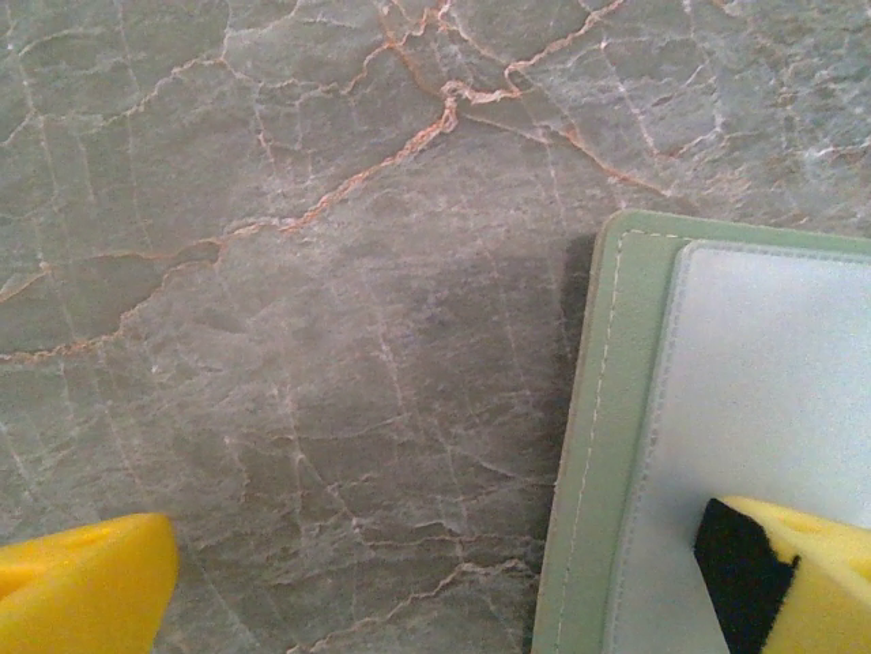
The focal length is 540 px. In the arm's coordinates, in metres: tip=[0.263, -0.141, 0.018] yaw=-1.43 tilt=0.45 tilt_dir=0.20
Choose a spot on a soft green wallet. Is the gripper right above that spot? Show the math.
Soft green wallet: at (640, 248)
Going straight down, the gripper lands at: (437, 507)
Offset right in the image ~ 0.036 m
Offset up in the image ~ 0.048 m
Image right, in the arm's axes = (cos(yaw), sin(yaw)) = (cos(-1.43), sin(-1.43)) = (0.140, -0.990)
Image up, in the arm's axes = (-sin(yaw), cos(yaw)) = (0.990, 0.140)
Move = offset right * image right + offset up * image up = 0.036 * (0.140, -0.990) + 0.048 * (0.990, 0.140) = (0.053, -0.029) m
New position = tip + move = (0.263, -0.141) + (0.053, -0.029) = (0.316, -0.170) m
Length of the move = sqrt(0.053**2 + (-0.029)**2) = 0.060 m
Lined up (within 0.02 m)? 0.060 >= 0.02, so no
